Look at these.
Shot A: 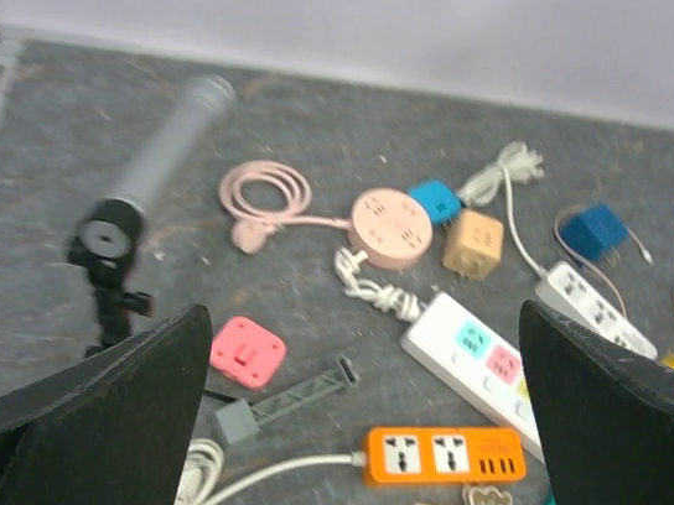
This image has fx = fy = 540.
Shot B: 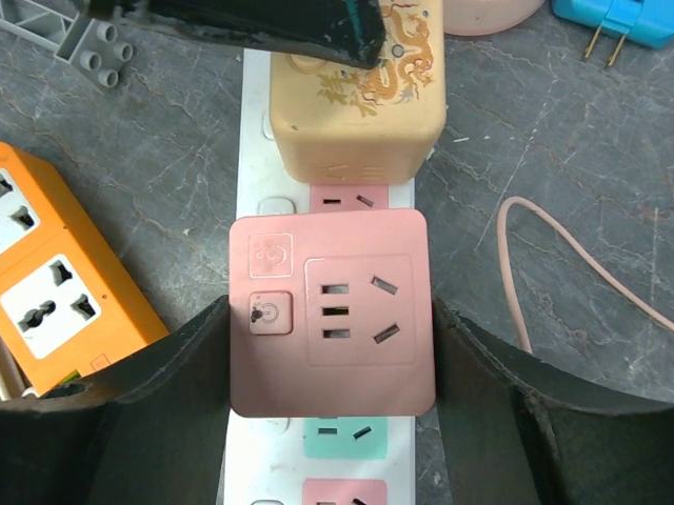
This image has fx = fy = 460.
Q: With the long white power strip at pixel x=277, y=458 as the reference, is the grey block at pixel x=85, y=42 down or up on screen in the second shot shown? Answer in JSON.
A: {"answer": "up"}
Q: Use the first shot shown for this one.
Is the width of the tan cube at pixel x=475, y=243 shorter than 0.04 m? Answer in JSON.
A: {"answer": false}
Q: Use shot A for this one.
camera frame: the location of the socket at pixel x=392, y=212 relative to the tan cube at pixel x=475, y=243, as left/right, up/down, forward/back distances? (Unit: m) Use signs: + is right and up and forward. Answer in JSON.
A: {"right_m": -0.096, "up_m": 0.038, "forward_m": 0.026}
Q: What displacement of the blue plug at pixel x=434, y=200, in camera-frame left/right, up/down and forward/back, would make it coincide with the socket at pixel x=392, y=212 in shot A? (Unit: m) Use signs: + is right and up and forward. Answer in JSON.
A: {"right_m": -0.057, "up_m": -0.018, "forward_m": -0.047}
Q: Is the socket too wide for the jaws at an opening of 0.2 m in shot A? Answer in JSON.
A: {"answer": false}
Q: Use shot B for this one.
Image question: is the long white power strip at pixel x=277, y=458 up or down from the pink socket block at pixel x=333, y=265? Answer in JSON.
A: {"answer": "down"}
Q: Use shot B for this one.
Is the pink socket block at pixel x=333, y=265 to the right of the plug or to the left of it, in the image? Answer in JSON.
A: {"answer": "left"}
